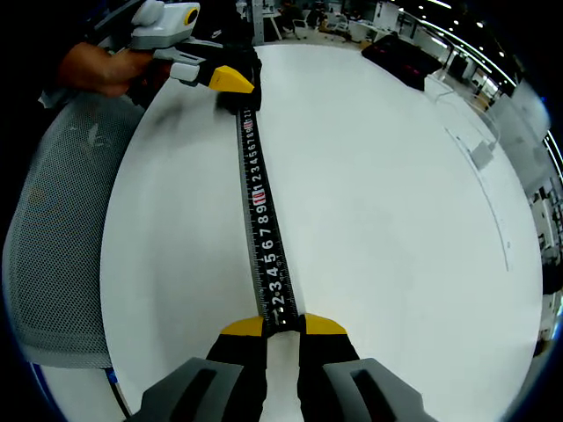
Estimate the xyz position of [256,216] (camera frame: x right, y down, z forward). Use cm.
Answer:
(-1.8, -0.5, 12.8)

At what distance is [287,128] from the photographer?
18.7 cm

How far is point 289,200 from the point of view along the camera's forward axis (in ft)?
0.504

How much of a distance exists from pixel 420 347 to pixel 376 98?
342 mm

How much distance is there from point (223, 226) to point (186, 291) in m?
0.061

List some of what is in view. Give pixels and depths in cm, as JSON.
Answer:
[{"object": "black numbered blade", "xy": [256, 202], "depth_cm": 13.2}]

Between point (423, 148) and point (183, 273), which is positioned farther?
point (423, 148)

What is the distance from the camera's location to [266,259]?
11.6 centimetres

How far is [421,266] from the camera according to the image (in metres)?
0.132

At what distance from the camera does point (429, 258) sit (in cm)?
13.5

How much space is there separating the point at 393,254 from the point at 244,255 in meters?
0.123

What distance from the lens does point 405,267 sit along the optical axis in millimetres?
132

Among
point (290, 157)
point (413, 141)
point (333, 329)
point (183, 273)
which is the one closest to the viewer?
point (333, 329)

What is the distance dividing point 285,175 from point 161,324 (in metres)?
0.170

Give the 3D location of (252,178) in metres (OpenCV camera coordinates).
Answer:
(-0.024, -0.036, 0.141)

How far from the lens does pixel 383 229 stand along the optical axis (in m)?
0.145

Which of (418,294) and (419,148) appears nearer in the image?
(418,294)

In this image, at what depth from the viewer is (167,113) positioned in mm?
215
